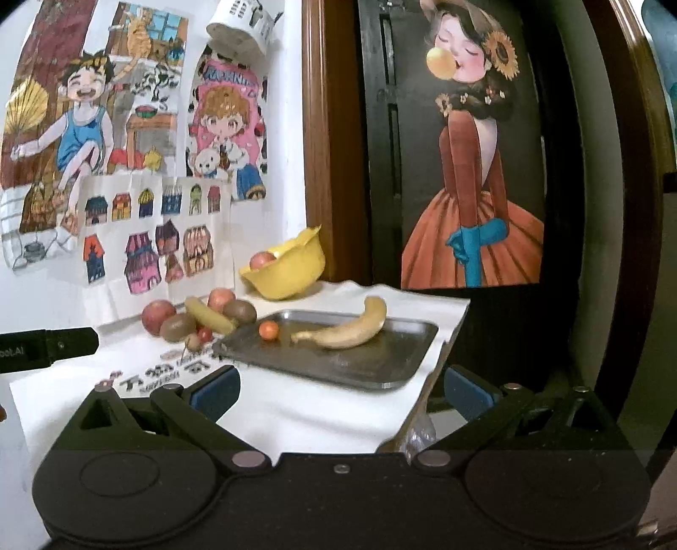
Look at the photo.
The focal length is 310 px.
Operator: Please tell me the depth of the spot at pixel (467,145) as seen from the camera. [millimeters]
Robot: 943 millimetres.
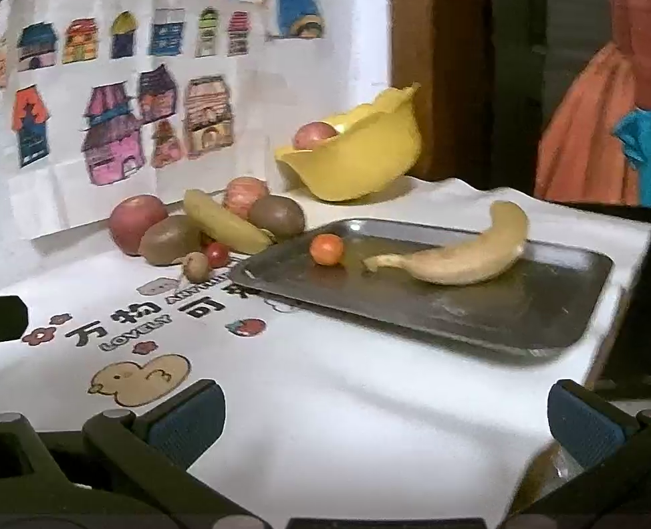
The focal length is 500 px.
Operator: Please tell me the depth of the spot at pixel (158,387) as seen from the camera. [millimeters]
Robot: 302 millimetres.
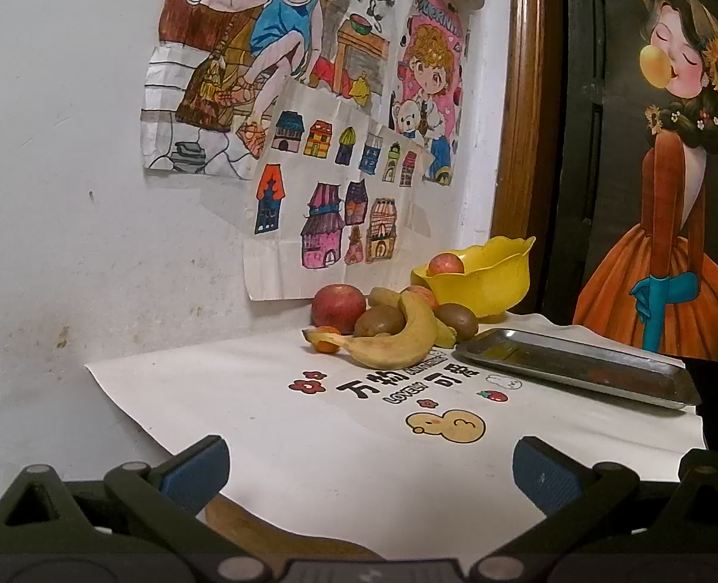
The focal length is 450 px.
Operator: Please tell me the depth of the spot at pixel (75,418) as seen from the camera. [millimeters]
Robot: 330 millimetres.
